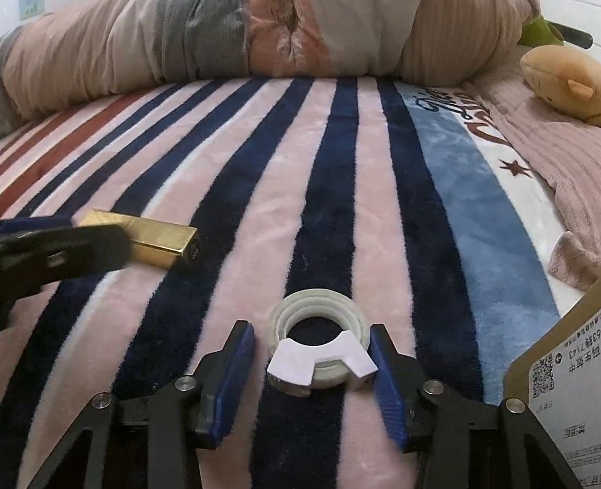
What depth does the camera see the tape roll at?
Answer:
The depth is 9.9 centimeters.
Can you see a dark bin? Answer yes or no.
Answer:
No
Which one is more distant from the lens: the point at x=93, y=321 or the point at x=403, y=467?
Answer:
The point at x=93, y=321 is farther.
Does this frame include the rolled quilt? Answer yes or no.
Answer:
Yes
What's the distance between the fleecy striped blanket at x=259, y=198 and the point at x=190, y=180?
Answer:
I'd say 6.0 centimeters.
